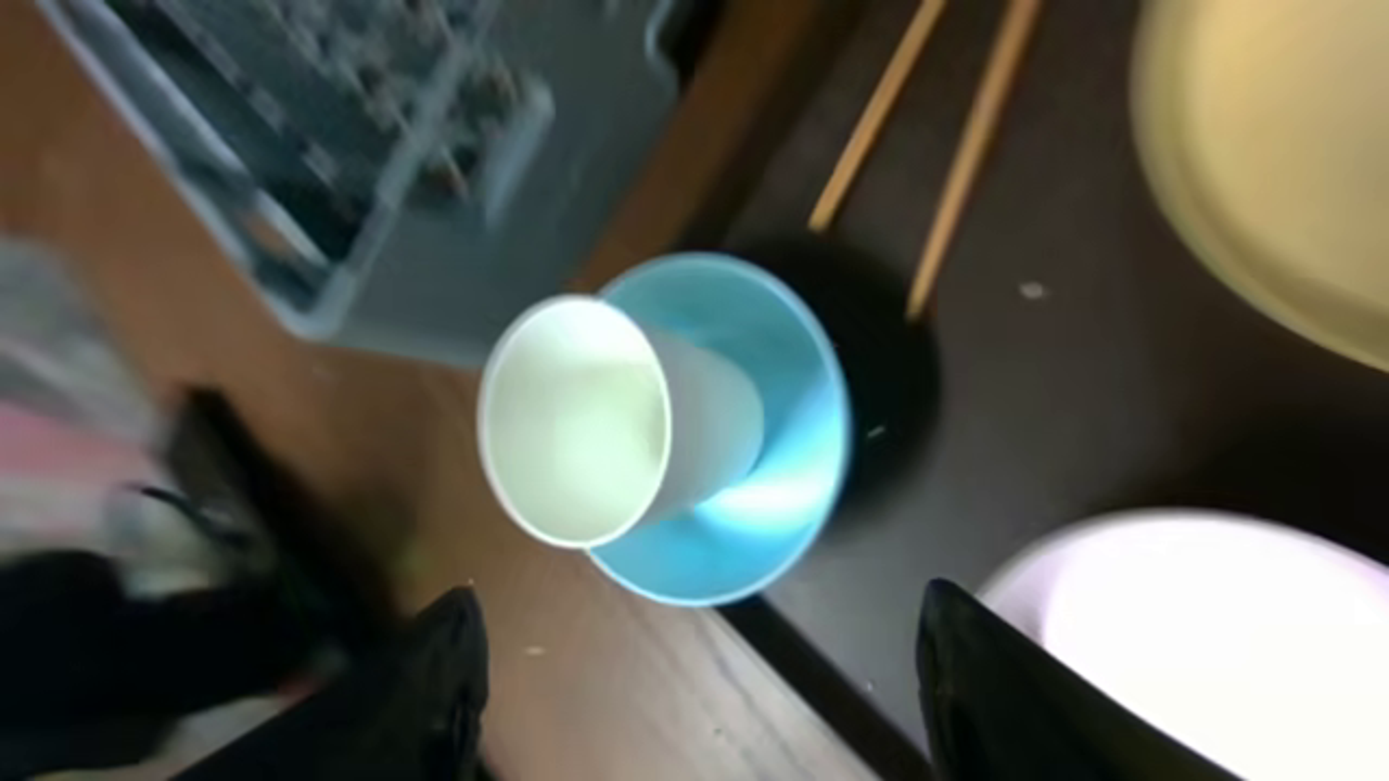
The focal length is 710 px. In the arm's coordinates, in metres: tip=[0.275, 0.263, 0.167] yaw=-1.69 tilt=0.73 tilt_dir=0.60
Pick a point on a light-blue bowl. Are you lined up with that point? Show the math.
Light-blue bowl: pixel (697, 560)
Spot straight below the gripper: (943, 534)
Error right in the picture ≈ -0.085 m
Error up in the picture ≈ -0.013 m
Picture right, in the arm's axes = (cos(yaw), sin(yaw)) = (cos(-1.69), sin(-1.69)) = (-0.119, -0.993)
Picture up, in the arm's axes = (-sin(yaw), cos(yaw)) = (0.993, -0.119)
Move = error right * picture right + error up * picture up = -0.085 * (-0.119, -0.993) + (-0.013) * (0.993, -0.119) = (-0.003, 0.086) m
New position = tip + move = (0.275, 0.263) + (-0.003, 0.086) = (0.272, 0.349) m
Length of the move = sqrt((-0.003)^2 + 0.086^2) = 0.086 m
Lined up (within 0.02 m)? 0.086 >= 0.02, so no
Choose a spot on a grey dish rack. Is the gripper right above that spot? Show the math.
Grey dish rack: pixel (422, 129)
Spot straight below the gripper: (943, 534)
Error right in the picture ≈ -0.149 m
Error up in the picture ≈ 0.138 m
Picture right, in the arm's axes = (cos(yaw), sin(yaw)) = (cos(-1.69), sin(-1.69)) = (-0.119, -0.993)
Picture up, in the arm's axes = (-sin(yaw), cos(yaw)) = (0.993, -0.119)
Move = error right * picture right + error up * picture up = -0.149 * (-0.119, -0.993) + 0.138 * (0.993, -0.119) = (0.155, 0.132) m
New position = tip + move = (0.275, 0.263) + (0.155, 0.132) = (0.430, 0.395) m
Length of the move = sqrt(0.155^2 + 0.132^2) = 0.204 m
Lined up (within 0.02 m)? 0.204 >= 0.02, so no
